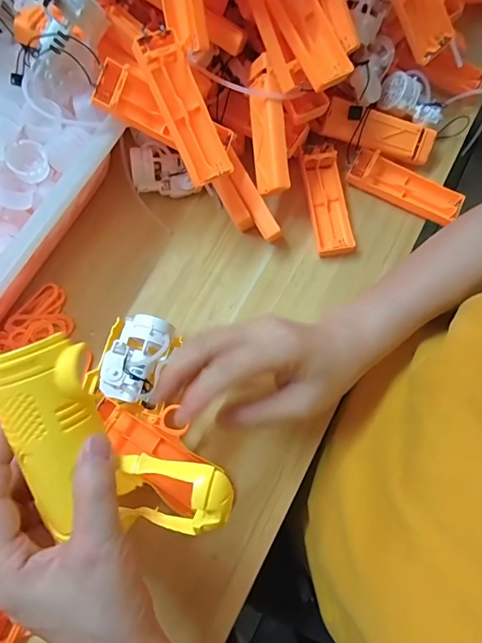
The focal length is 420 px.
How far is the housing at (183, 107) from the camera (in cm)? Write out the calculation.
Edges: (151, 34), (212, 179)
Physical span ≈ 12.1 cm
Apparent span = √((212 − 151)² + (179 − 34)²) = 157 px
Distance from the camera = focal length × physical span ÷ apparent span = 420 × 12.1 ÷ 157 = 32.4 cm
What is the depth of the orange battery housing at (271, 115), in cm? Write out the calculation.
Edges: (261, 53), (274, 193)
Physical span ≈ 11.7 cm
Apparent span = √((274 − 261)² + (193 − 53)²) = 141 px
Distance from the camera = focal length × physical span ÷ apparent span = 420 × 11.7 ÷ 141 = 34.9 cm
